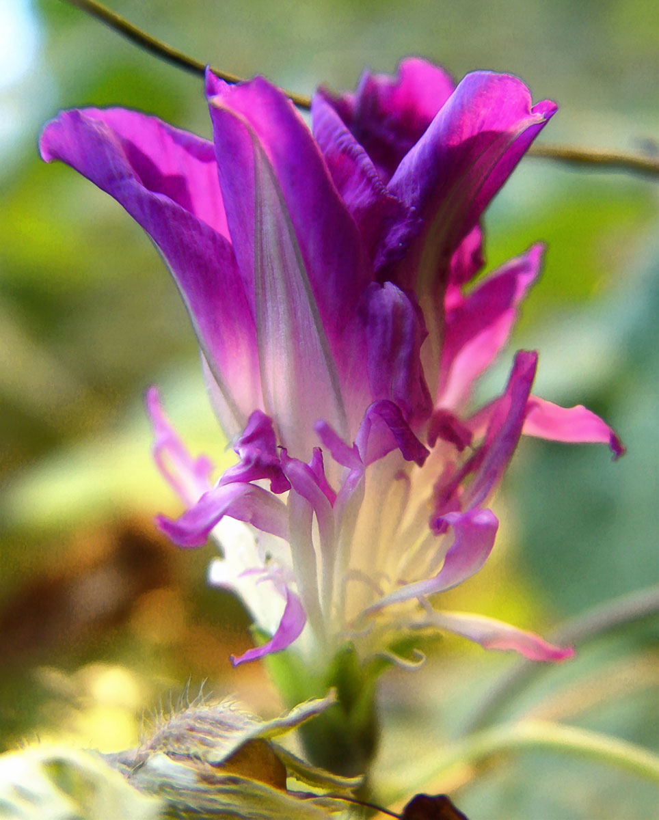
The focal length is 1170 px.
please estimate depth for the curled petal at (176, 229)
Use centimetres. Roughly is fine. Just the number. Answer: 9
